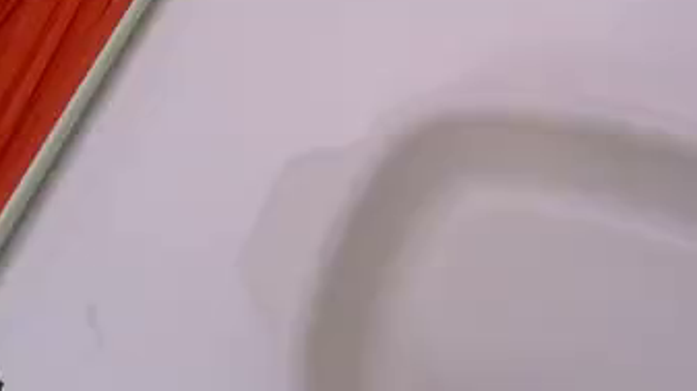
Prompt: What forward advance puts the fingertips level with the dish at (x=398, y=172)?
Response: 6.9in

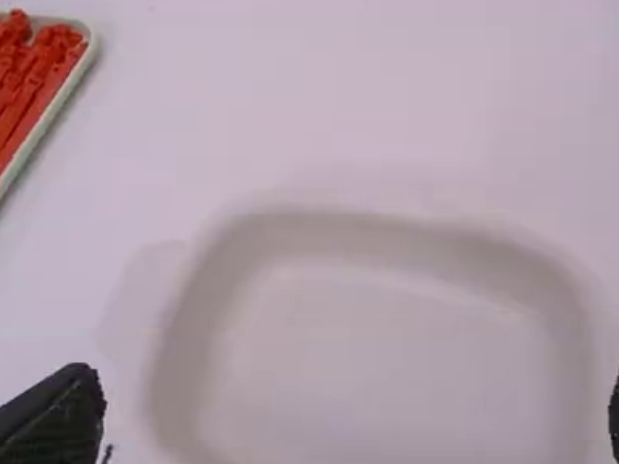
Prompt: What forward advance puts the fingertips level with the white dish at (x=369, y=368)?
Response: 6.0in

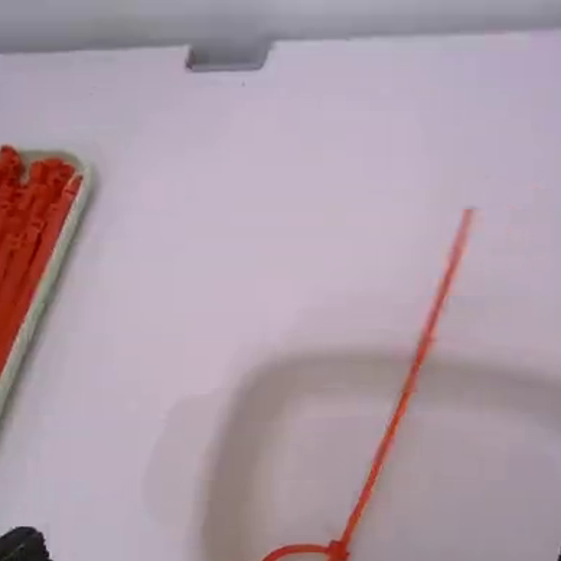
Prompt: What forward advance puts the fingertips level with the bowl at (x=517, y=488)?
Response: 5.4in

